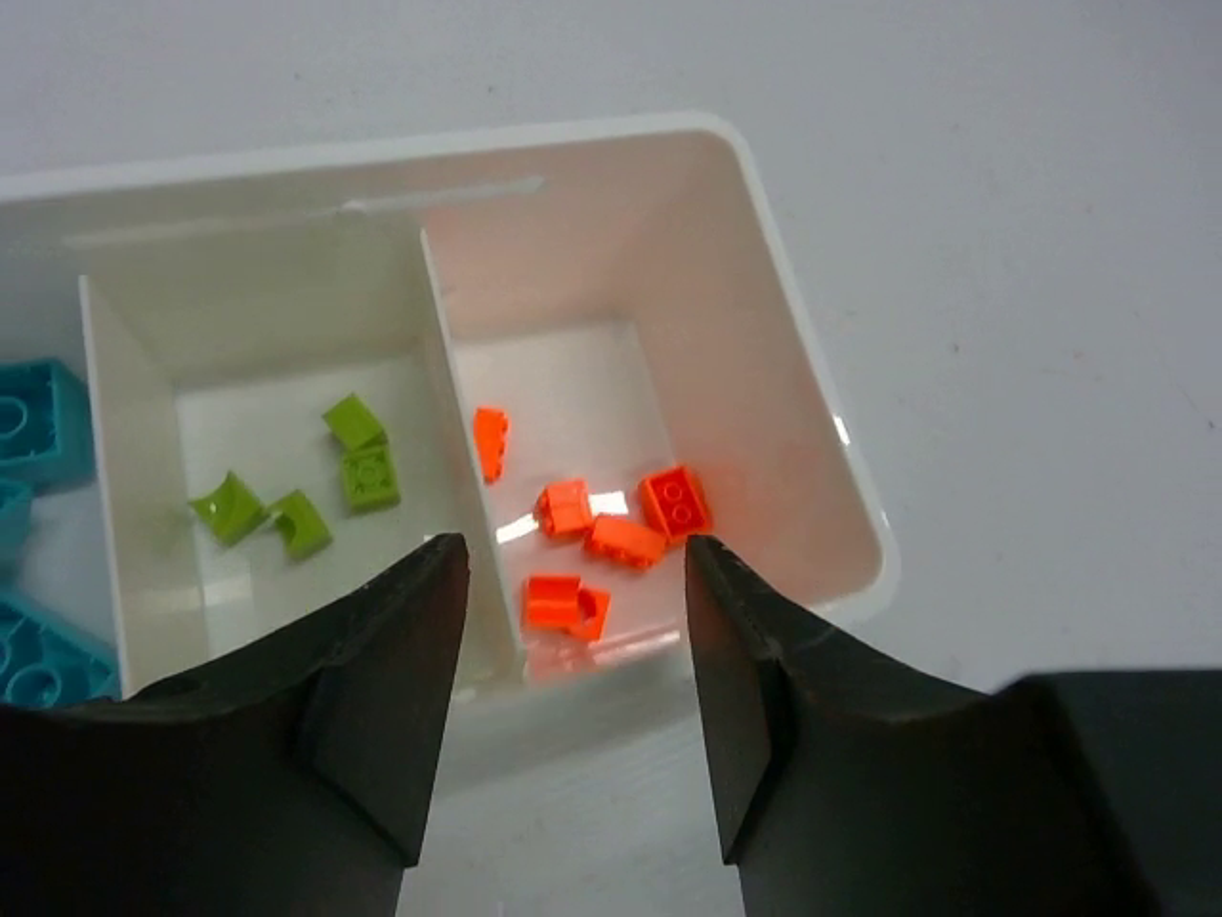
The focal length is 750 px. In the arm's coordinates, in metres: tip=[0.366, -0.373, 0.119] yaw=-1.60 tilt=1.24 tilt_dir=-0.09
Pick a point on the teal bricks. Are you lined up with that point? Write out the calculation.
Teal bricks: at (35, 425)
Going straight down, the gripper lands at: (546, 616)
Error right in the image ≈ -0.153 m
Error up in the image ≈ 0.051 m
Image right, in the arm's axes = (cos(yaw), sin(yaw)) = (cos(-1.60), sin(-1.60)) = (-0.029, -1.000)
Image up, in the arm's axes = (-sin(yaw), cos(yaw)) = (1.000, -0.029)
Move = error right × image right + error up × image up = -0.153 × (-0.029, -1.000) + 0.051 × (1.000, -0.029) = (0.055, 0.152) m
Target = tip + move = (0.366, -0.373) + (0.055, 0.152) = (0.421, -0.221) m
Length of the move = √(0.055² + 0.152²) = 0.162 m
Lined up (within 0.02 m)? 0.162 ≥ 0.02, so no
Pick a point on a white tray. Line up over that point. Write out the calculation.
White tray: at (812, 411)
Going straight down, the gripper lands at: (546, 616)
Error right in the image ≈ 0.061 m
Error up in the image ≈ 0.043 m
Image right, in the arm's axes = (cos(yaw), sin(yaw)) = (cos(-1.60), sin(-1.60)) = (-0.029, -1.000)
Image up, in the arm's axes = (-sin(yaw), cos(yaw)) = (1.000, -0.029)
Move = error right × image right + error up × image up = 0.061 × (-0.029, -1.000) + 0.043 × (1.000, -0.029) = (0.041, -0.062) m
Target = tip + move = (0.366, -0.373) + (0.041, -0.062) = (0.407, -0.435) m
Length of the move = √(0.041² + (-0.062)²) = 0.074 m
Already lined up (within 0.02 m)? 0.074 ≥ 0.02, so no
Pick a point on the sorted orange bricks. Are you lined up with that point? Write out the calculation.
Sorted orange bricks: at (673, 501)
Going straight down, the gripper lands at: (546, 616)
Error right in the image ≈ 0.042 m
Error up in the image ≈ 0.039 m
Image right, in the arm's axes = (cos(yaw), sin(yaw)) = (cos(-1.60), sin(-1.60)) = (-0.029, -1.000)
Image up, in the arm's axes = (-sin(yaw), cos(yaw)) = (1.000, -0.029)
Move = error right × image right + error up × image up = 0.042 × (-0.029, -1.000) + 0.039 × (1.000, -0.029) = (0.038, -0.043) m
Target = tip + move = (0.366, -0.373) + (0.038, -0.043) = (0.404, -0.416) m
Length of the move = √(0.038² + (-0.043)²) = 0.057 m
Lined up (within 0.02 m)? 0.057 ≥ 0.02, so no
